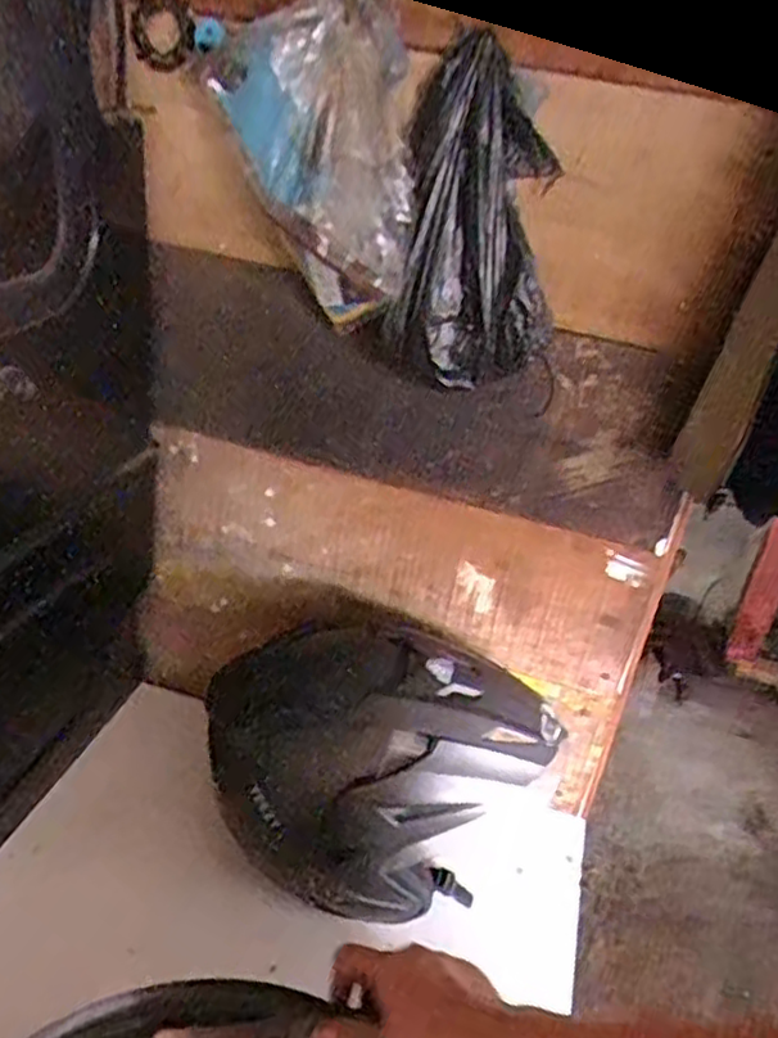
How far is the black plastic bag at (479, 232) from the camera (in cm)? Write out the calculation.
Edge pixels: (493, 31), (441, 387)
True size ≈ 29.2 cm
Size in the image = √((493 − 441)² + (387 − 31)²) = 360 px
Focal length ≈ 810 px
Depth = focal length × true size / size in the image = 810 × 29.2 / 360 = 65.7 cm
